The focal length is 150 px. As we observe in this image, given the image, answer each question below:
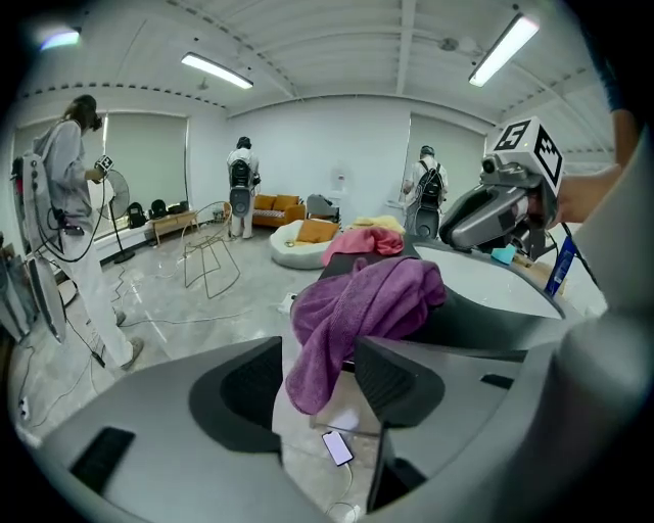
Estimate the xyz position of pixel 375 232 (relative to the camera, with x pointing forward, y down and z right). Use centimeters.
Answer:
(32.8, -6.2, 11.4)

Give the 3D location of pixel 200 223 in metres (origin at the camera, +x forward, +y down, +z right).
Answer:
(3.223, -0.937, -3.085)

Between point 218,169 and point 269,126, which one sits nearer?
point 269,126

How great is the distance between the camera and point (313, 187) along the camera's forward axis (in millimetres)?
3028

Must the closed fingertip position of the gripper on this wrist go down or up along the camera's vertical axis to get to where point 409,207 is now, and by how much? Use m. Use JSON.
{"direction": "up", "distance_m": 0.772}

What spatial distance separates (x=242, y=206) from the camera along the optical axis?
2.23m

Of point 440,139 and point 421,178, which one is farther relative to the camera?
point 440,139

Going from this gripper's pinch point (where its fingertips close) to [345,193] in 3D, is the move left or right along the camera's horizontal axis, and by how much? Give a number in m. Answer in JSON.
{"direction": "right", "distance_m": 0.425}

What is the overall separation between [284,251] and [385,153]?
2.53 metres

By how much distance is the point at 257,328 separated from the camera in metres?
1.00

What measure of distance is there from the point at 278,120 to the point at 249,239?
268.0 cm

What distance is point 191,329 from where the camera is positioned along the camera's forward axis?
0.87m

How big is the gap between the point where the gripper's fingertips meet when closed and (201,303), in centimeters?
149.3

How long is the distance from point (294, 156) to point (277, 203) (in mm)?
1070

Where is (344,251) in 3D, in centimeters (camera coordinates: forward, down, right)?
(29.4, -1.7, 4.0)

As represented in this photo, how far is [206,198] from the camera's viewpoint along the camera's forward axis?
320.8cm

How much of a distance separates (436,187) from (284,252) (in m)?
2.04

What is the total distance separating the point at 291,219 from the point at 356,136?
199.7 cm

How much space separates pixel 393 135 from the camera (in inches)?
86.78

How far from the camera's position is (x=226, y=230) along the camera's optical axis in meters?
2.93

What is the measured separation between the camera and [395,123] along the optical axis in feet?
6.86

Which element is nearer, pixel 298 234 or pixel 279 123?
pixel 298 234

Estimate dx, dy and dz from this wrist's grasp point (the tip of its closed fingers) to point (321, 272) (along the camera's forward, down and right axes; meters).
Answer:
(1.645, 0.081, -0.038)

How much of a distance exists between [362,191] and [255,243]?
216.8 cm

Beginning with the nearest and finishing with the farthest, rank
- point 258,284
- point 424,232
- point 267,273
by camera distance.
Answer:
point 258,284 → point 267,273 → point 424,232

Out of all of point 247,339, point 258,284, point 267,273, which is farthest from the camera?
point 267,273

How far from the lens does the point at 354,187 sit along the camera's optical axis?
2.81m
